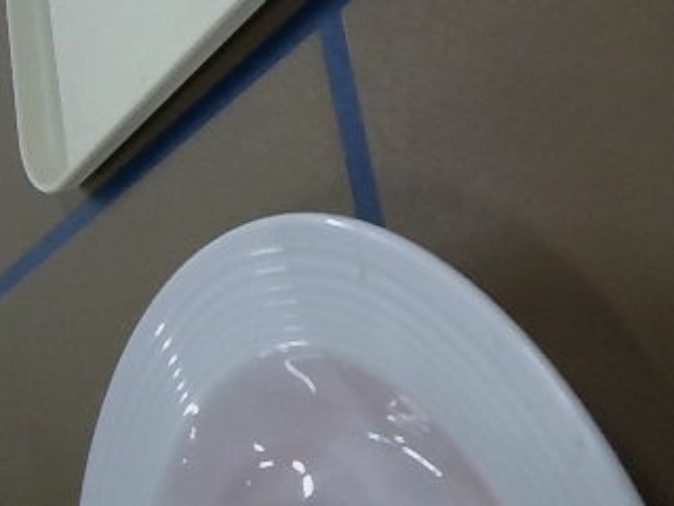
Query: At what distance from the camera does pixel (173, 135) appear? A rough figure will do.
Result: About 34 centimetres
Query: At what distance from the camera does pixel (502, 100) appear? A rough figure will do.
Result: About 21 centimetres
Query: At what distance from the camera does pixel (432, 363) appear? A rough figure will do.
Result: About 18 centimetres
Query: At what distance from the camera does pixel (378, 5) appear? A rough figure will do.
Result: About 25 centimetres
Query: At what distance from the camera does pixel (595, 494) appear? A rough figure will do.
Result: About 15 centimetres
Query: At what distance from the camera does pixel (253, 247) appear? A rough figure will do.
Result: About 23 centimetres
